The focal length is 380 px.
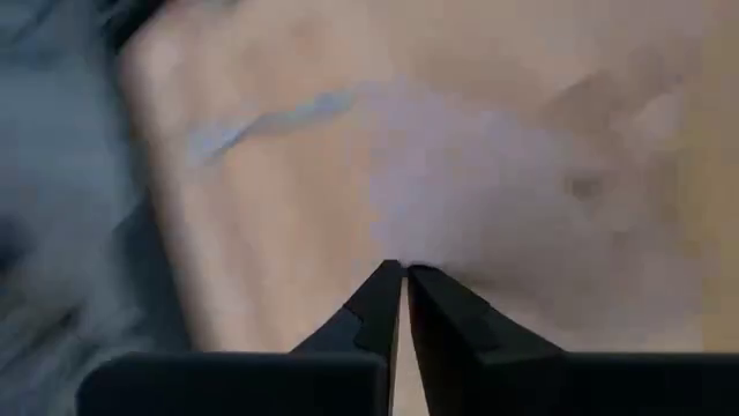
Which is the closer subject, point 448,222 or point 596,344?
point 596,344

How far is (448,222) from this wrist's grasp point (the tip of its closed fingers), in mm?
150

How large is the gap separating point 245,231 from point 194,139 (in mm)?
121

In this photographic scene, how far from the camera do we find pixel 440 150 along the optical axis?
260 mm

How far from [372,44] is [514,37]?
107 mm

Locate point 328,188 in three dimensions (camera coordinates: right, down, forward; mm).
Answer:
(-35, -18, 299)

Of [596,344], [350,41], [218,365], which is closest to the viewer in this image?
[218,365]

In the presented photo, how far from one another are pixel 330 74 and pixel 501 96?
14.0cm

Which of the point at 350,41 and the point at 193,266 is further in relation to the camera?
the point at 193,266

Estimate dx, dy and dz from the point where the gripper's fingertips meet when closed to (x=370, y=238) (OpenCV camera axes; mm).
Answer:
(-12, 1, 169)

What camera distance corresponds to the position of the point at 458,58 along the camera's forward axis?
10.22 inches

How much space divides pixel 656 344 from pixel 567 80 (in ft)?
0.518

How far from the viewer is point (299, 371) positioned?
0.113 feet

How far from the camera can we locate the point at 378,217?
0.910ft

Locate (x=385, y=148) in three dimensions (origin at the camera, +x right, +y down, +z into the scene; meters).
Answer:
(0.009, -0.047, 0.280)

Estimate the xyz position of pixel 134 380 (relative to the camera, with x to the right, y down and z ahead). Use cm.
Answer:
(-2.3, 1.6, 3.5)

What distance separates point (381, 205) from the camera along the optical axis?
27.7cm

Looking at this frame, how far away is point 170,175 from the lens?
386 mm

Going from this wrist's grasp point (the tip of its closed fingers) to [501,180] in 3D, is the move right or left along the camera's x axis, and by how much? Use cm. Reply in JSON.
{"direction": "right", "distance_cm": 7.3}

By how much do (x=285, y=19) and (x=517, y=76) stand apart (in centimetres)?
21.5

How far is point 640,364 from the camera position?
1.39 inches

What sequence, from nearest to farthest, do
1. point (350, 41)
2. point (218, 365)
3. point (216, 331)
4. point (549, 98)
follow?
point (218, 365), point (549, 98), point (350, 41), point (216, 331)

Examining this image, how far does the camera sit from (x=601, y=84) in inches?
8.63

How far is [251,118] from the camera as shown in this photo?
1.128 feet

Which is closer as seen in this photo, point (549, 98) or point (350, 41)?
point (549, 98)

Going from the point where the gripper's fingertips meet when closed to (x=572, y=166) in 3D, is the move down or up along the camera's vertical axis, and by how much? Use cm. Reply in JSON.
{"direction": "up", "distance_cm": 4.6}

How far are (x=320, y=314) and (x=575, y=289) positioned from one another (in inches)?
7.08
